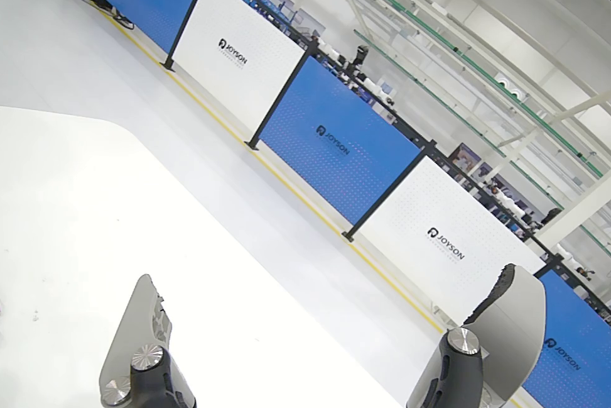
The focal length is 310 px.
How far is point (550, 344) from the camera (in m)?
2.642
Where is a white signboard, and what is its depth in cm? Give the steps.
Position in the image: (229, 48)
Opposite edges: (204, 88), (261, 17)
Size in pixels = √((261 - 204)² + (88 - 17)²) = 91 px
Real size ≈ 90.1 cm
Depth = focal length · real size / size in pixels = 310 · 90.1 / 91 = 306.9 cm
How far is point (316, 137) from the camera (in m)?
2.872
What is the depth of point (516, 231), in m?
2.657
